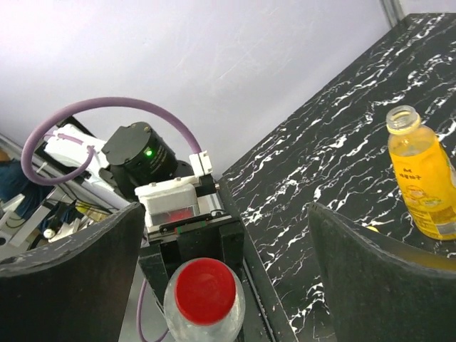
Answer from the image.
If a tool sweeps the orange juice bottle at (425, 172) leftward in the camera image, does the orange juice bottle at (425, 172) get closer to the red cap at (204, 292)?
Yes
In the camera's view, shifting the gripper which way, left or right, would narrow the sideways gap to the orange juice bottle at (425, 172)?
Right
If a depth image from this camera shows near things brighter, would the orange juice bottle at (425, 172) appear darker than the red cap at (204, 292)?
Yes
